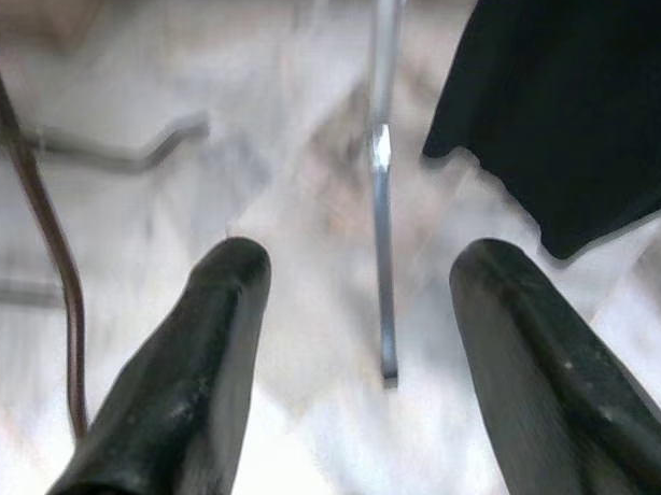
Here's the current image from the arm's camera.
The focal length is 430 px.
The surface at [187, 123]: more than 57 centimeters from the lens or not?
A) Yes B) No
A
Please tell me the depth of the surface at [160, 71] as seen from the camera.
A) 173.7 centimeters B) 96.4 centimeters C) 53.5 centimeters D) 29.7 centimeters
B
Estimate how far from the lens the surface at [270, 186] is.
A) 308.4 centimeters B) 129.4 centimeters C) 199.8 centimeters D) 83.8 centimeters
D
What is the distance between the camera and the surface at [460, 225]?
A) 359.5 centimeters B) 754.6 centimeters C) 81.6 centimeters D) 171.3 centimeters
C
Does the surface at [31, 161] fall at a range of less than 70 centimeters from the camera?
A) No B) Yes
B
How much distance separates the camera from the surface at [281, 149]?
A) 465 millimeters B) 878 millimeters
B
